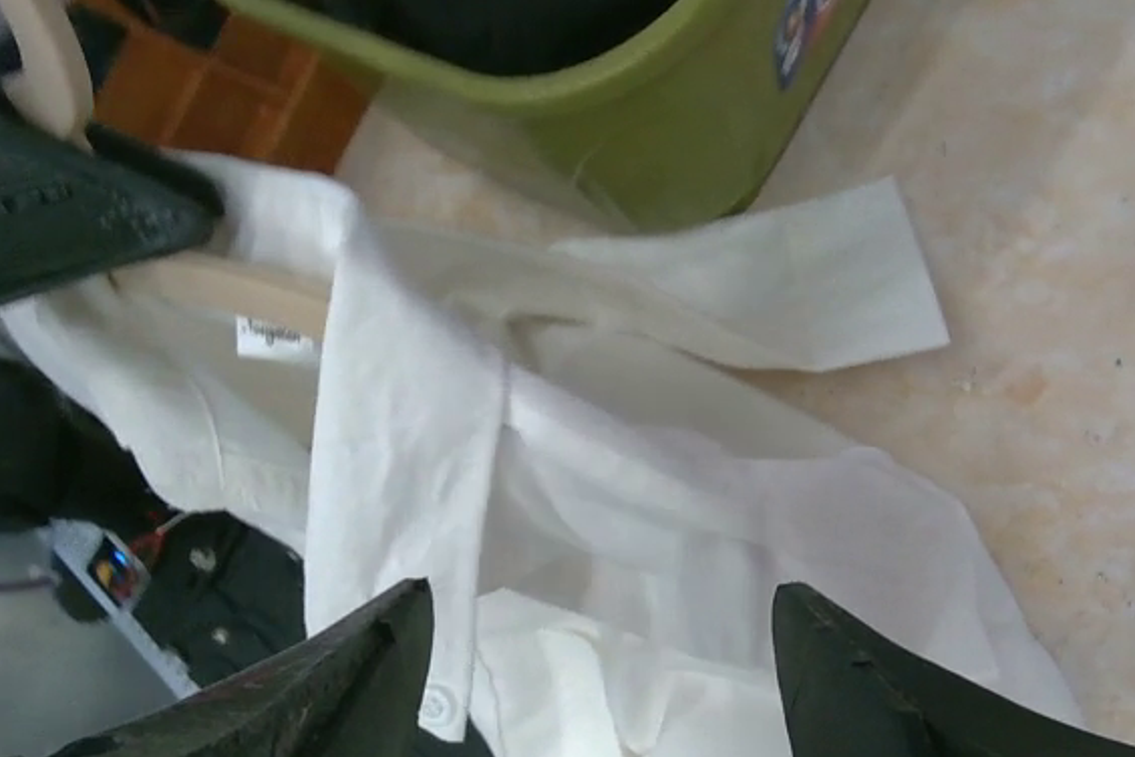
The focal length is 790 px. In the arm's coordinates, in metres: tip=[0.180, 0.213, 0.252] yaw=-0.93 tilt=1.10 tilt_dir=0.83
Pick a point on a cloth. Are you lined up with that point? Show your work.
Cloth: at (518, 427)
Where the gripper would land if lowered vertically: (702, 609)
Error right in the picture ≈ -0.031 m
Error up in the picture ≈ 0.041 m
Picture right, in the arm's axes = (cos(yaw), sin(yaw)) = (cos(-0.93), sin(-0.93)) = (0.598, -0.802)
Picture up, in the arm's axes = (-sin(yaw), cos(yaw)) = (0.802, 0.598)
Move = error right × picture right + error up × picture up = -0.031 × (0.598, -0.802) + 0.041 × (0.802, 0.598) = (0.014, 0.049) m
New position = tip + move = (0.180, 0.213) + (0.014, 0.049) = (0.194, 0.262) m
Length of the move = √(0.014² + 0.049²) = 0.051 m
Lined up (within 0.02 m)? 0.051 ≥ 0.02, so no
